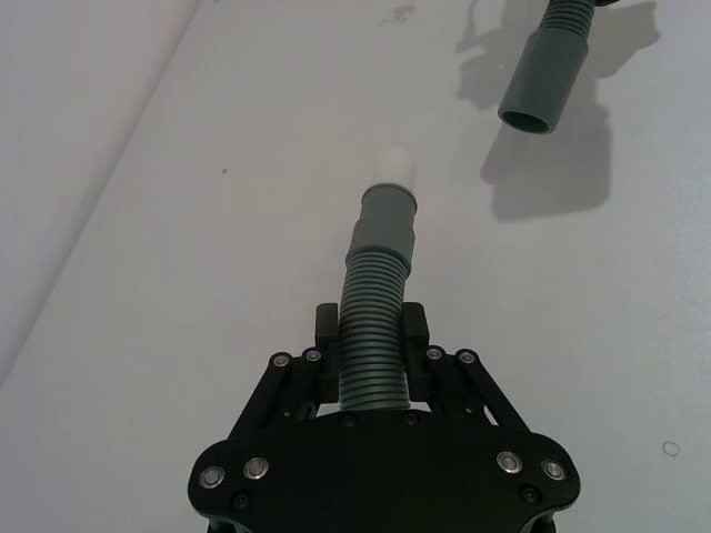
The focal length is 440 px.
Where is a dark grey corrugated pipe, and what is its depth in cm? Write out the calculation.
Position in the image: (372, 334)
Opposite edges: (341, 295), (402, 297)
Size in pixels = √((402 − 341)² + (297 − 295)²) = 61 px
Actual size ≈ 2.2 cm
Depth = focal length × actual size ÷ size in pixels = 440 × 2.2 ÷ 61 = 15.9 cm
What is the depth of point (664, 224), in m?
0.200
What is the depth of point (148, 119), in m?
0.481
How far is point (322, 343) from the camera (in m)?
0.148
